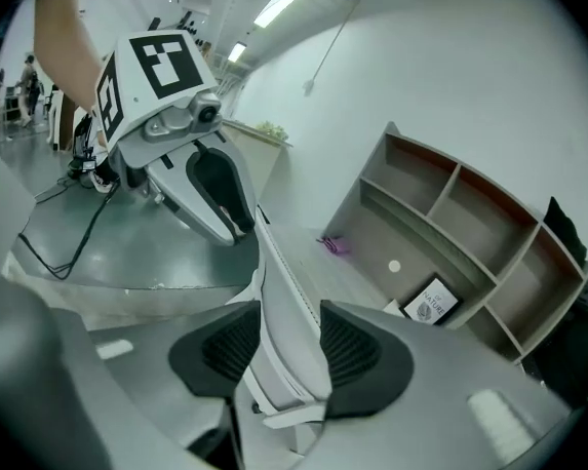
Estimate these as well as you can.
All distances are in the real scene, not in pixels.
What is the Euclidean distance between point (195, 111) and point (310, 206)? 92.9cm.
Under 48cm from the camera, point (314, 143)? Nope.
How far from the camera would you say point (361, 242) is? 71.2cm.
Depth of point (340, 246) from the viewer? 71.1cm.
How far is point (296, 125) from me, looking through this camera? 115.4cm.
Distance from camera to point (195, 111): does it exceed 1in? Yep.
